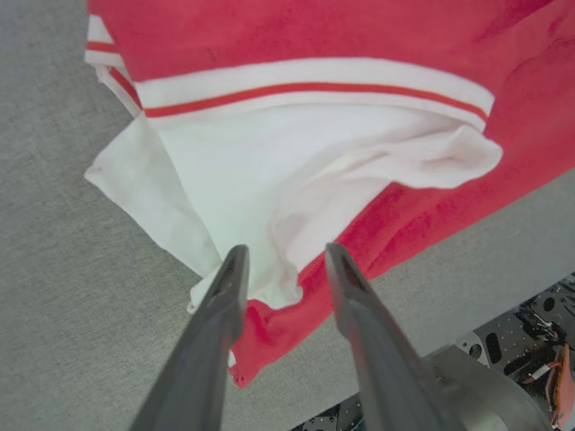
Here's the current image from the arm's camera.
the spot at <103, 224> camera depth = 135 millimetres
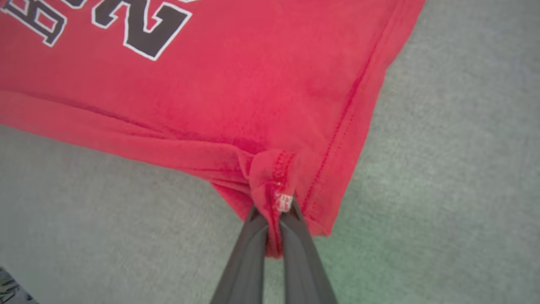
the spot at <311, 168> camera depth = 115 millimetres
